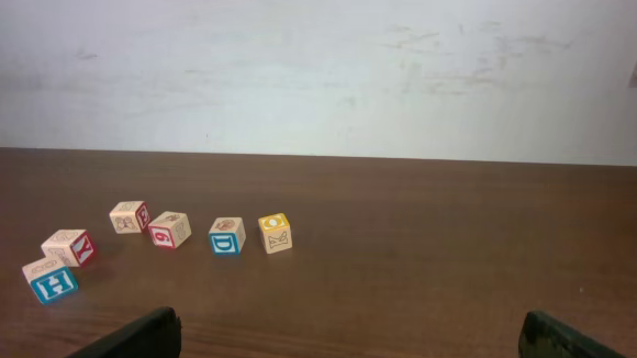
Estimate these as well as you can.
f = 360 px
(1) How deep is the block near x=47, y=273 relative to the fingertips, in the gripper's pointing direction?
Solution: About 19.8 centimeters
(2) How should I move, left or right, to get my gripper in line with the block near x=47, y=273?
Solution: Left
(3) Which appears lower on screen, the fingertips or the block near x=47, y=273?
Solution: The fingertips
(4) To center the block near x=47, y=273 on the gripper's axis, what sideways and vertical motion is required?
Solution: Left: 28.4 centimeters, down: 13.3 centimeters
